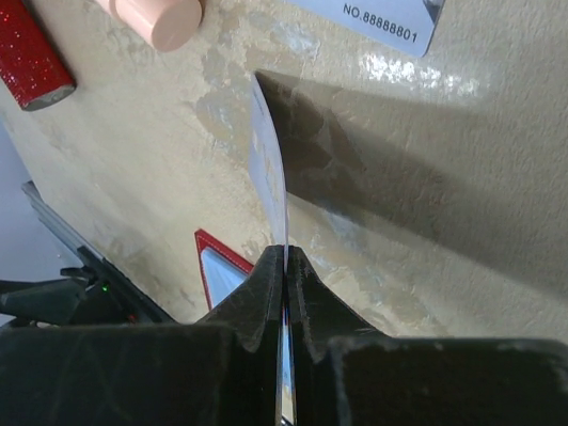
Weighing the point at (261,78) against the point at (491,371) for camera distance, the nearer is the point at (491,371).
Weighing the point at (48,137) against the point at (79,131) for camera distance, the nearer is the point at (79,131).
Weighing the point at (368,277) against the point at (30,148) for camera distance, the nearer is the point at (368,277).
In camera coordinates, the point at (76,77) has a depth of 294 mm.
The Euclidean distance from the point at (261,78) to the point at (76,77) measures 196 mm.
